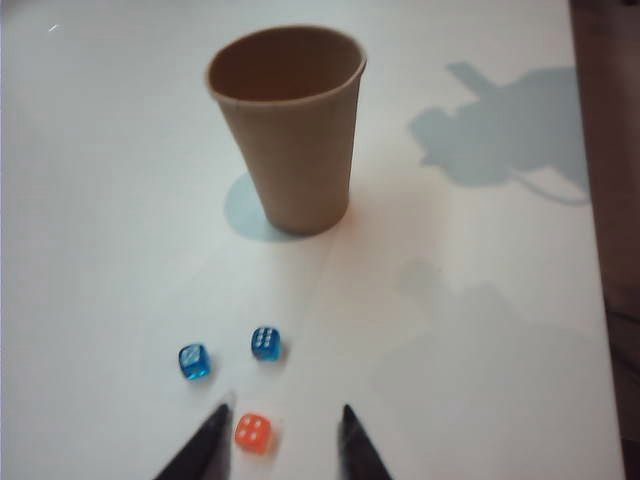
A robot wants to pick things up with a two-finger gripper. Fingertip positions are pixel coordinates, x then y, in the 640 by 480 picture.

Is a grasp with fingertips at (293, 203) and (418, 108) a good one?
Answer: No

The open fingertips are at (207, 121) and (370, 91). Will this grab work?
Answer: Yes

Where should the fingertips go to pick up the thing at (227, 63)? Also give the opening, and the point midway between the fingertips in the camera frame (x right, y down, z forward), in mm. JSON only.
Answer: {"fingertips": [[207, 129], [378, 104]], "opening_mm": 90, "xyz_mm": [-18, -65, 238]}

